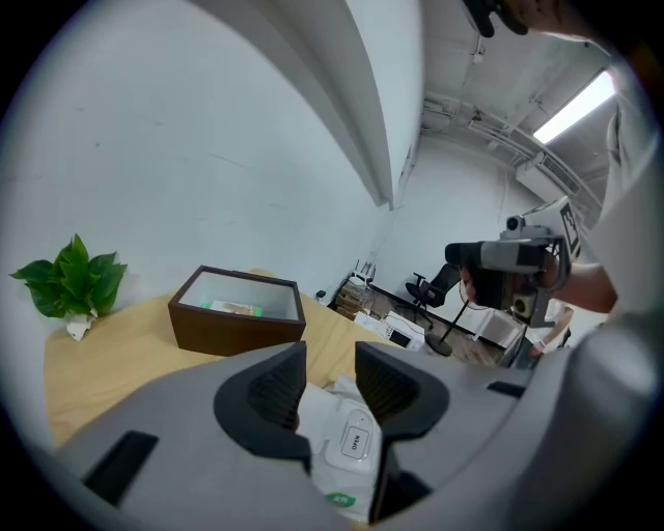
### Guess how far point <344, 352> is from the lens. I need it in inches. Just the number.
12.9

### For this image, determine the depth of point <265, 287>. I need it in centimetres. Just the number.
31.3

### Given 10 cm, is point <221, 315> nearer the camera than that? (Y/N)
N

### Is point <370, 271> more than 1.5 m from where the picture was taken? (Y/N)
Y

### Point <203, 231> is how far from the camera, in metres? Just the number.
0.305

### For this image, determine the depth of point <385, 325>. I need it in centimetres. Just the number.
141.3

